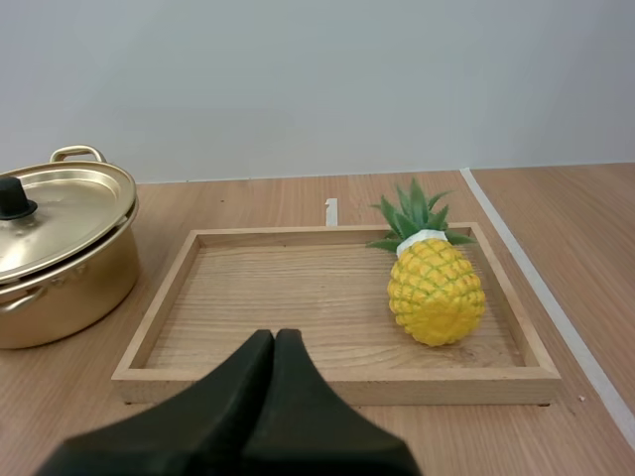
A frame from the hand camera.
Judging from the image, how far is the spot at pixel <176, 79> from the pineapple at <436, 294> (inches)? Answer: Approximately 14.5 in.
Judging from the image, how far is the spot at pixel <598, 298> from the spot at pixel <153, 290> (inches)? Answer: Approximately 14.1 in.
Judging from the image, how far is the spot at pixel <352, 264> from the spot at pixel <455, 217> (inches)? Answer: Approximately 5.3 in.
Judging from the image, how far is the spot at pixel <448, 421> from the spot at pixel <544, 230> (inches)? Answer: Approximately 9.1 in.
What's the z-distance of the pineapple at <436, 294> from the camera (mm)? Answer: Roughly 221 mm.
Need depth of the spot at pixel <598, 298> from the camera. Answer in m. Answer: Close to 0.289 m.
